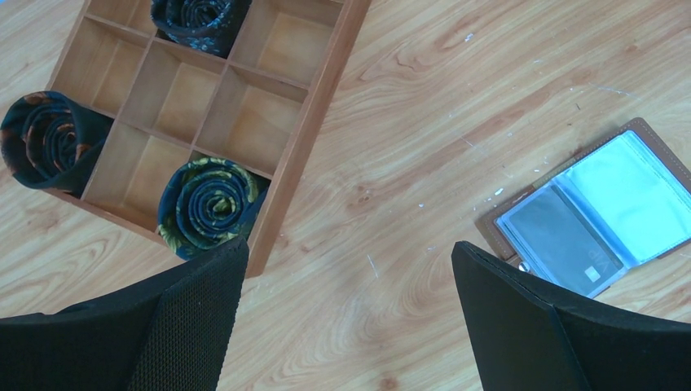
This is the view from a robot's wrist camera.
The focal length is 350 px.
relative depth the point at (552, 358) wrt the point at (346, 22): -0.24 m
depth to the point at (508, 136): 0.32 m
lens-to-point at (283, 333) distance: 0.33 m
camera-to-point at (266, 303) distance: 0.33 m
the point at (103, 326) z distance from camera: 0.06 m
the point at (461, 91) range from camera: 0.33 m
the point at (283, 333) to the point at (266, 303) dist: 0.03 m
